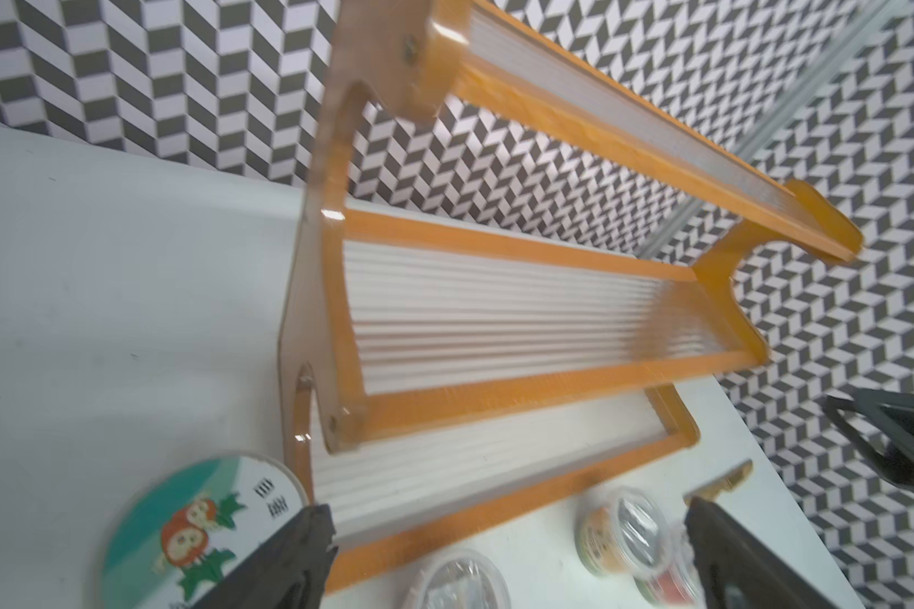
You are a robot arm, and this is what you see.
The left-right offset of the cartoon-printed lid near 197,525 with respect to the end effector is fourteen centimetres left.
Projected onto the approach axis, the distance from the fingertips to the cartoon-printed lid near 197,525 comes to five centimetres.
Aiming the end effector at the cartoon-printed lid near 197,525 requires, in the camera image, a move down.
